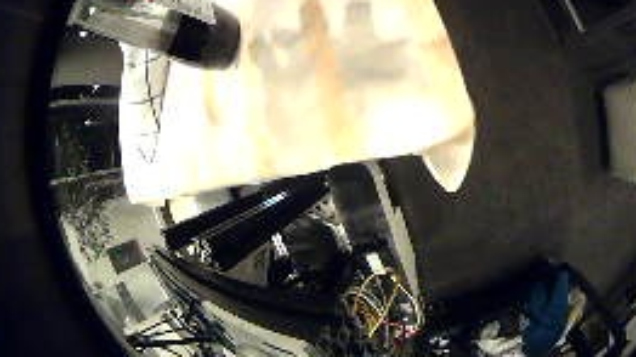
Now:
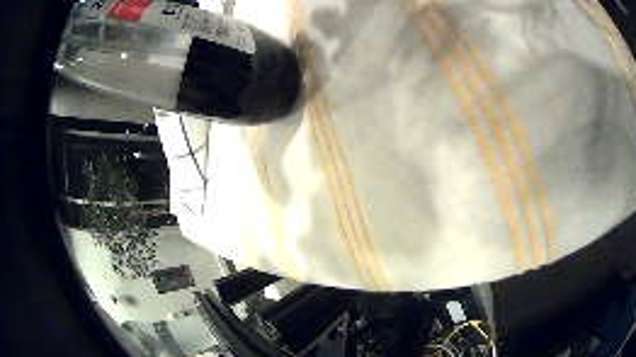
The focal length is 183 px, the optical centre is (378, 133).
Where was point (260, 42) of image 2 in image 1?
[218, 18]
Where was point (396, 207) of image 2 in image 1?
[281, 119]
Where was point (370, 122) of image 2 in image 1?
[273, 70]
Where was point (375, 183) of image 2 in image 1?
[271, 105]
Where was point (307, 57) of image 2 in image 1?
[246, 28]
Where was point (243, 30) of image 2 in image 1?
[210, 8]
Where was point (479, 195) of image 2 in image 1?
[321, 111]
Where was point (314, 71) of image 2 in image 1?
[249, 38]
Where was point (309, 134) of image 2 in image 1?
[240, 78]
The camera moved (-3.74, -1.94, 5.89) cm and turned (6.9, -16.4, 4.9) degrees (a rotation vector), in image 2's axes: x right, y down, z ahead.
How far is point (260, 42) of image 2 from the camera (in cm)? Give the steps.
Match in image 1: (218, 18)
Lens distortion: too large to triangulate
Depth ≈ 7.3 cm
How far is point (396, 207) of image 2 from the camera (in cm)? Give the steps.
Match in image 1: (281, 119)
Lens distortion: too large to triangulate
Depth ≈ 6.8 cm
